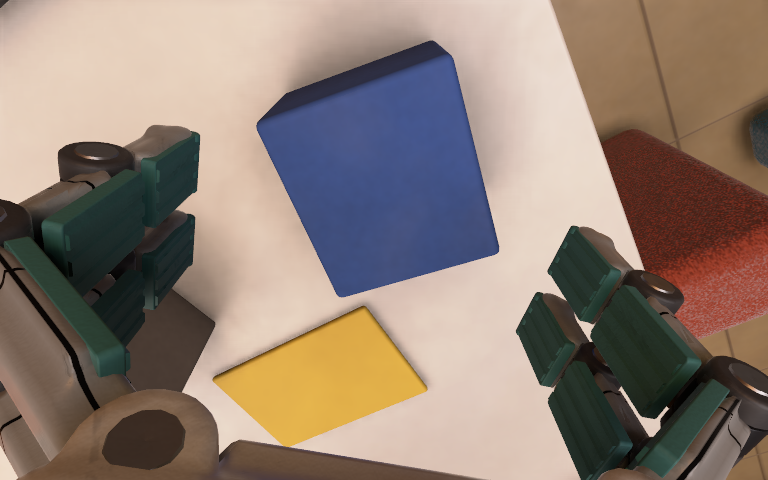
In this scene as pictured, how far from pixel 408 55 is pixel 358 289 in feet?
0.35

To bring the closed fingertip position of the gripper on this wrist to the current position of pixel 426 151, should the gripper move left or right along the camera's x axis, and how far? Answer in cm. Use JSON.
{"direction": "right", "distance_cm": 1.9}

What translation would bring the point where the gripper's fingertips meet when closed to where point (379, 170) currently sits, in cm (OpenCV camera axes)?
(0.0, -2.9, 2.9)

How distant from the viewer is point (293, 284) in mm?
278

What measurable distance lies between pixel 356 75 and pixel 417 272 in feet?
0.30

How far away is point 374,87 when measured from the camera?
0.16 metres

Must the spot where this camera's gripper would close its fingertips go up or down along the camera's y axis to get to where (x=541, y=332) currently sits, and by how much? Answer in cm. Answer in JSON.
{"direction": "down", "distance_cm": 3.0}

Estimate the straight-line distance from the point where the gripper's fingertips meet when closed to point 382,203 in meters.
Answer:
0.04

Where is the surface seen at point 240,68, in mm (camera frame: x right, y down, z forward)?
(-71, -84, 215)

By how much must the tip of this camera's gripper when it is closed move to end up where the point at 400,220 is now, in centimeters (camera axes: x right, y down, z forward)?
(0.9, -1.0, 4.0)

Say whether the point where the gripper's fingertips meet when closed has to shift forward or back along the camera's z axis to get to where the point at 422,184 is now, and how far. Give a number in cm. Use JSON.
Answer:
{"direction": "forward", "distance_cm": 3.2}

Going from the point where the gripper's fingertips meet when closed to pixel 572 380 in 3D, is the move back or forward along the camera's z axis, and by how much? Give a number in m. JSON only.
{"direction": "back", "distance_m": 0.022}

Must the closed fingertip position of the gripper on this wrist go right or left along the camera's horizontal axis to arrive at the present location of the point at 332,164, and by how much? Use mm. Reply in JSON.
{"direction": "left", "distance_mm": 19}

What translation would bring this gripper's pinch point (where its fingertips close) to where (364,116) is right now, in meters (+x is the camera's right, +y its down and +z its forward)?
(-0.005, -0.048, 0.018)

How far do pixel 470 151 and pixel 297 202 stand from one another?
2.93 inches

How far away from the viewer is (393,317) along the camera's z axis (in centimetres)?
29.1

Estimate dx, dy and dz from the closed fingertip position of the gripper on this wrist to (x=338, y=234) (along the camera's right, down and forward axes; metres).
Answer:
(-0.018, -0.004, 0.043)

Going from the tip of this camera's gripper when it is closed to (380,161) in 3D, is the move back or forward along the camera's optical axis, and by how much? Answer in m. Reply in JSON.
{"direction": "forward", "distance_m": 0.027}

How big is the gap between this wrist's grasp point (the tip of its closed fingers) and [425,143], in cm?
4.9

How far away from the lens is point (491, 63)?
21.4 cm
